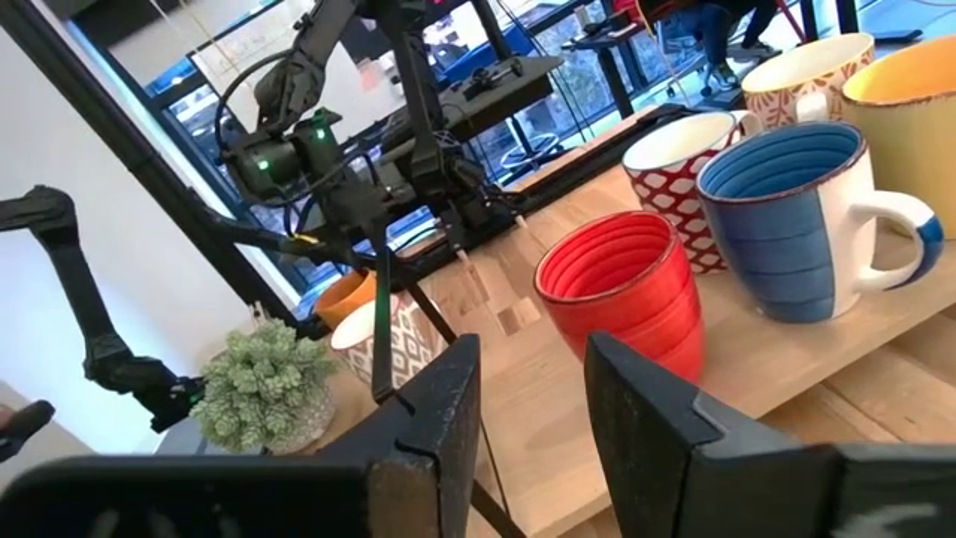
Operator: Which edge of the image, left or right, is the blue mug at (x=792, y=201) closer to than the gripper is?
Robot: right
Operator: Which way does the blue mug at (x=792, y=201) travel if it's shoved outward, away from the photo's middle, right or left?
Robot: right
